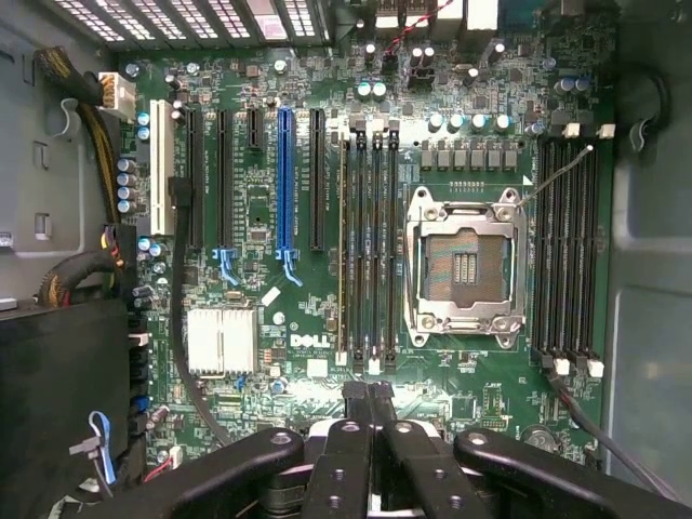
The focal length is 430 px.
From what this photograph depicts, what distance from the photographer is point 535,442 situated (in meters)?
0.275

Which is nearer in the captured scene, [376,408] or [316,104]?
[376,408]

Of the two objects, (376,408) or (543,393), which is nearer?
(376,408)

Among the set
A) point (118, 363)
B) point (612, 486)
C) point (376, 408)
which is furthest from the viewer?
point (118, 363)

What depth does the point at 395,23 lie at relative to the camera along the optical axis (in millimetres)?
259

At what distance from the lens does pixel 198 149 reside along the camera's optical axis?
0.282 m

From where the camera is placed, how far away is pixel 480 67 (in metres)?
0.272

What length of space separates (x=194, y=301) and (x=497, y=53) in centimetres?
25.4

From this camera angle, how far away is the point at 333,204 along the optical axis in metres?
0.280

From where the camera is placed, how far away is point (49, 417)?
0.674 ft

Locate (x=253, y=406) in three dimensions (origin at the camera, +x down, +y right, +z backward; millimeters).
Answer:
(97, -62, -290)

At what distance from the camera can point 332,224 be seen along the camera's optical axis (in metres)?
0.281

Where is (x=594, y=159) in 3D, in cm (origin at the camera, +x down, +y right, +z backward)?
(-6.7, 15.9, -26.8)

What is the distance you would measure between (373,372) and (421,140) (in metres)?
0.152

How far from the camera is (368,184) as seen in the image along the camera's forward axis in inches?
10.94

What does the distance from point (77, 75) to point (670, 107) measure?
319mm

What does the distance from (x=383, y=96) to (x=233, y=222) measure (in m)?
0.128
